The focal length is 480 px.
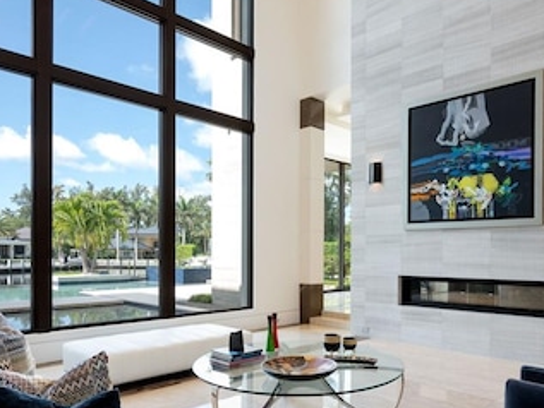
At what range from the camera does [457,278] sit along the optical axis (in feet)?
16.5

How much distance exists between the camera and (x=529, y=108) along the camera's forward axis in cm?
466

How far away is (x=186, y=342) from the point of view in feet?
13.8

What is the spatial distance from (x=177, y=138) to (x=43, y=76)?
1553 millimetres

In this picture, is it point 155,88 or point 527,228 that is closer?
point 527,228

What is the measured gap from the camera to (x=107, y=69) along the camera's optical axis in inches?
213

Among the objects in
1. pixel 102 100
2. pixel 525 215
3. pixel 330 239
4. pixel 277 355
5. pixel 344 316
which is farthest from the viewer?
pixel 330 239

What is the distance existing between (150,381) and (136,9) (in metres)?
4.06

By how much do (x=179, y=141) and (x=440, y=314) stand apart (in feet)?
12.1

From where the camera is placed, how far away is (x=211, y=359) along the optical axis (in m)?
3.06

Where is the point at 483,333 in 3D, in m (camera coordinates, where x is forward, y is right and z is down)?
(4.79, 2.23, 1.37)

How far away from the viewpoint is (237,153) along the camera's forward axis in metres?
6.70

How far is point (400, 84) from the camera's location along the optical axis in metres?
5.78

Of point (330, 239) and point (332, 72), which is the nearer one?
point (332, 72)

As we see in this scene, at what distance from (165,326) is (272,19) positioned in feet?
14.7

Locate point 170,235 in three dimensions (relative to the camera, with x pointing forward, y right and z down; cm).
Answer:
(568, -117, 40)

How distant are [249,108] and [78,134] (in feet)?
7.89

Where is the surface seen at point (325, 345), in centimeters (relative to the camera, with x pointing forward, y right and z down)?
(337, 39, 104)

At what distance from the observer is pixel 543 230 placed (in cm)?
447

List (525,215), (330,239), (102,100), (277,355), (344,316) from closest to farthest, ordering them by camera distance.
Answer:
(277,355) < (525,215) < (102,100) < (344,316) < (330,239)

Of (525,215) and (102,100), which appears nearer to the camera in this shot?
(525,215)

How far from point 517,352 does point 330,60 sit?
4.58 m

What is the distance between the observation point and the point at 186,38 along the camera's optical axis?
6220mm
